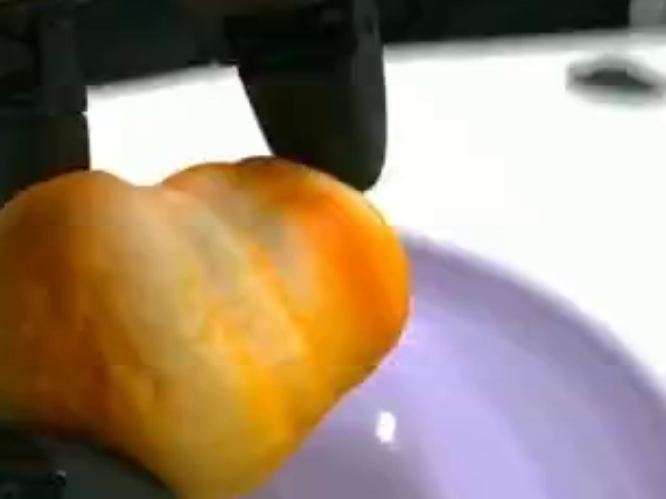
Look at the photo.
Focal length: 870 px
Give the 3D distance separating pixel (393, 447) and pixel (601, 68). (in cm) Just the number.
40.0
Say which is more distant from the camera: pixel (537, 401) or pixel (448, 237).
pixel (448, 237)
how far away is pixel (360, 484) from the camera in this shot
(in cm) Just the number.
23.1
Need depth of pixel (434, 219) from the camera. (in cm) Just the number.
36.7
Out of pixel (601, 68) and pixel (393, 447), which is closer in?
pixel (393, 447)
How far is pixel (526, 163) from me, looking through this camera in cm? Just the number.
42.6
Find the distance between pixel (360, 484) and pixel (448, 237). (in cm) Just the number.
14.5
